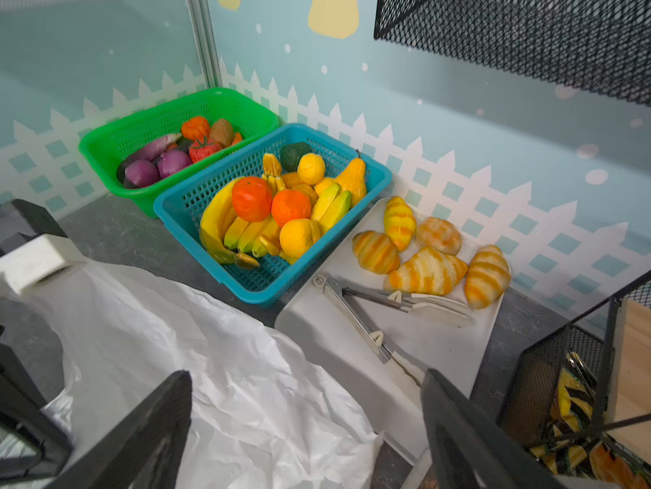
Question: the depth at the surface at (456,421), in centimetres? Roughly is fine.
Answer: 8 centimetres.

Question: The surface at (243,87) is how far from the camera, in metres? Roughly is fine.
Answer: 0.69 metres.

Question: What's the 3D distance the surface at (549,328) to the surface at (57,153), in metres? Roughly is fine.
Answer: 0.96 metres.

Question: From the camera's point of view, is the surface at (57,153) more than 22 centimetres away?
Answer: Yes.

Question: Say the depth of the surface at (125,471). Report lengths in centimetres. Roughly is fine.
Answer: 6 centimetres.

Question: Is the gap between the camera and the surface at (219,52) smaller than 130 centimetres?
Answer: Yes.

